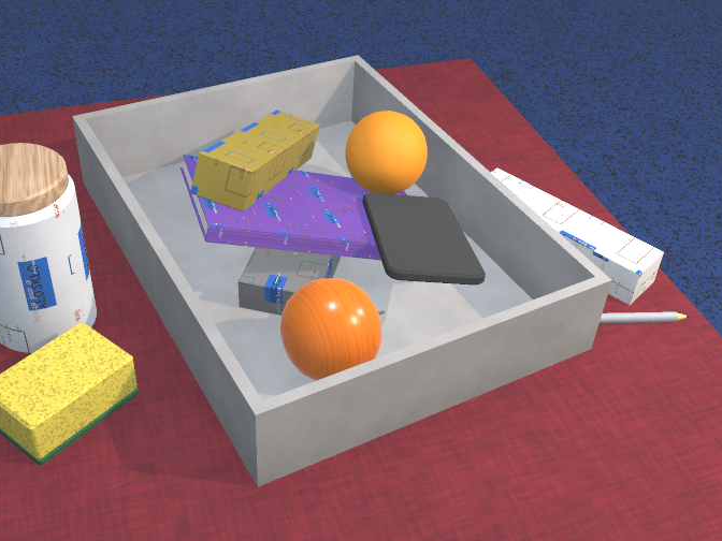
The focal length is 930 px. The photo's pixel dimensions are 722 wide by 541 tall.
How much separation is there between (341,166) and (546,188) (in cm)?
20.9

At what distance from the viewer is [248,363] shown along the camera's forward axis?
72.4 cm

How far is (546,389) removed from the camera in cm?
72.4

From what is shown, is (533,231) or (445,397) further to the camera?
(533,231)

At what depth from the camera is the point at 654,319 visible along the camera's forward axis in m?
0.78

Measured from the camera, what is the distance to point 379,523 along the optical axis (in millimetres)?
622

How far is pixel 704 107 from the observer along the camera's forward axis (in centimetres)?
253.3

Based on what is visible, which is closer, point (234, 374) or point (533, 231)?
point (234, 374)

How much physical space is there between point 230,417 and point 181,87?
6.370 ft

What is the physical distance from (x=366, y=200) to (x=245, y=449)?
10.55 inches

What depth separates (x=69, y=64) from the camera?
8.263ft

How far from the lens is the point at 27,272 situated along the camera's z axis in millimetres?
665

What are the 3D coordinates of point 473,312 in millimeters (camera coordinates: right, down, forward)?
(95, 36, 782)

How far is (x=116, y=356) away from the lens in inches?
26.37

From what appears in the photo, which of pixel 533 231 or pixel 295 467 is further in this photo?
pixel 533 231

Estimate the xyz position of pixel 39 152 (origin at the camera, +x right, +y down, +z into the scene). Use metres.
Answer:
(-0.233, -0.085, 0.672)

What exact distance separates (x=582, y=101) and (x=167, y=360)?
2.02 metres

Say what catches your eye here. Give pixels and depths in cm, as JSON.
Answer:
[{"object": "phone", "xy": [421, 239], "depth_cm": 74.9}, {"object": "pen", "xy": [641, 317], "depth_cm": 78.3}, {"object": "jar", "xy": [26, 243], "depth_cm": 64.9}, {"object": "sponge", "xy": [59, 392], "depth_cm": 64.1}]
